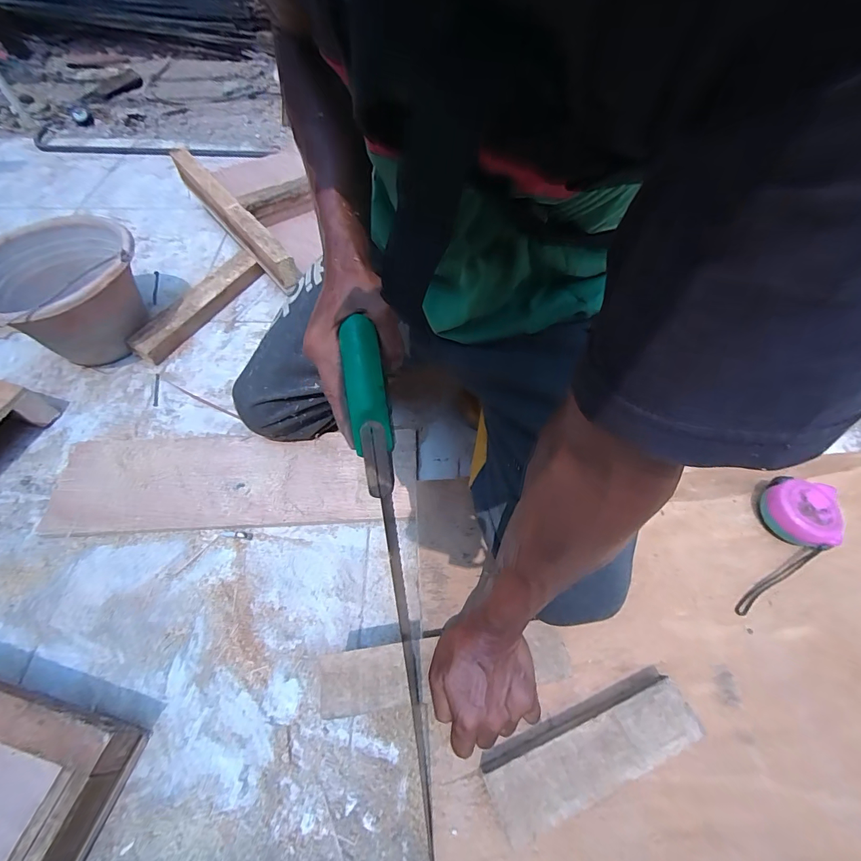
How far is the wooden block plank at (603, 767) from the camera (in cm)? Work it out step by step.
Opposite edges: (493, 806), (682, 694)
Real size ~ 20.5 cm
Apparent size = sqrt((682 - 493)**2 + (806 - 694)**2) = 220 px
Focal length ~ 410 px
Depth = focal length * real size / apparent size = 410 * 20.5 / 220 = 38.2 cm
